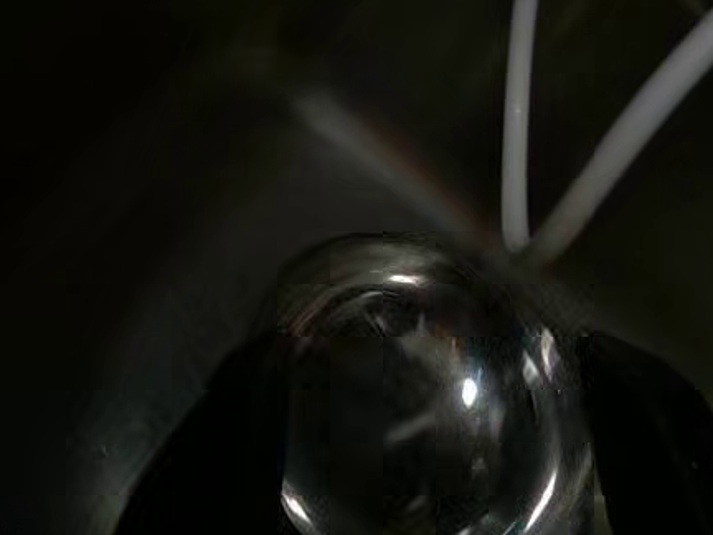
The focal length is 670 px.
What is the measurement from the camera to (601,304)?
399 millimetres

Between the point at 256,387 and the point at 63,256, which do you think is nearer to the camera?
the point at 256,387

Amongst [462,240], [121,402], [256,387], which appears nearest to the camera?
[256,387]

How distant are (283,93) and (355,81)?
40 millimetres

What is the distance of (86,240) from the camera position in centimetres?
29.4

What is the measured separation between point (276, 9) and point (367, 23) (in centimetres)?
4.4

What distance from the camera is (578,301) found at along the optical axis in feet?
1.312

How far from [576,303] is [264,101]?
220 millimetres

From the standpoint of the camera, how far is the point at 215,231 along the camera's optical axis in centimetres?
32.3

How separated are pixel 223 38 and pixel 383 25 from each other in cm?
7.7

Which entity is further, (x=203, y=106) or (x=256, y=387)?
(x=203, y=106)

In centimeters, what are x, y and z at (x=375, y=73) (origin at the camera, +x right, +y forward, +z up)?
(1.0, 34.5, 10.3)

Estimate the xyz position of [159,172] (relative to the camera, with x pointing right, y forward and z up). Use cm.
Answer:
(-9.4, 31.7, 4.6)

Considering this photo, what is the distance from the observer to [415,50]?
328mm

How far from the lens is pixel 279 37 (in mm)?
329

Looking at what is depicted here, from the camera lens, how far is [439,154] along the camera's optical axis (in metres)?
0.371

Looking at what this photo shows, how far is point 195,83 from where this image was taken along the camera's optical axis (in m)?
0.320
